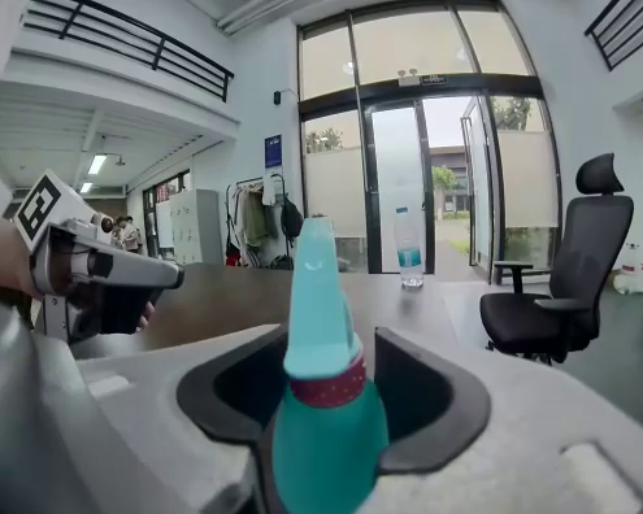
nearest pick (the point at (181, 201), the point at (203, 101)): point at (203, 101)
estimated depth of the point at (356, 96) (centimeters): 206
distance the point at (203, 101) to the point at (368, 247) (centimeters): 296
